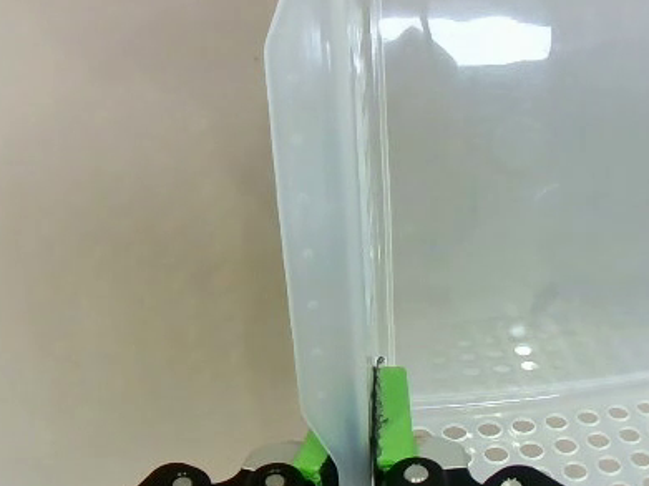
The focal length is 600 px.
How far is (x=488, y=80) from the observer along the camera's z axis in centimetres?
19.1

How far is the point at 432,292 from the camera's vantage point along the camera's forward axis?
22.0 centimetres

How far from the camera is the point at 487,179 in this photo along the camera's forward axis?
203mm

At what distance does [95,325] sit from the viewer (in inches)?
9.60

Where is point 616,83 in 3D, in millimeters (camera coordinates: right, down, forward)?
(102, -55, 187)

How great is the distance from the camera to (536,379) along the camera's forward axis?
0.759 feet

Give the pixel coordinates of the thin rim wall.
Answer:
(322,236)

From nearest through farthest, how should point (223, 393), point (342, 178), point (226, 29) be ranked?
point (342, 178), point (226, 29), point (223, 393)

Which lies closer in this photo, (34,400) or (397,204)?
(397,204)

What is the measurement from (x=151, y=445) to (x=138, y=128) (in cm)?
14.9

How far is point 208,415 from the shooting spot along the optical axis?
0.830ft

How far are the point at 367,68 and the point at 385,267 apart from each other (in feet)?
0.233

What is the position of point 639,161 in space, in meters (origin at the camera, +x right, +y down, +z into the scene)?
(0.115, -0.029, 0.197)

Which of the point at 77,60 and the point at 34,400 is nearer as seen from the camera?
the point at 77,60

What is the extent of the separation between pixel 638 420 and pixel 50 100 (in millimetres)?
253

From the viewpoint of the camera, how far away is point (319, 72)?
0.297ft

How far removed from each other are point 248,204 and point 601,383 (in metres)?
0.161

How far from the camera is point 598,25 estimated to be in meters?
0.180

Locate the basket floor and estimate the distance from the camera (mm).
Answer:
[613, 118], 192 mm
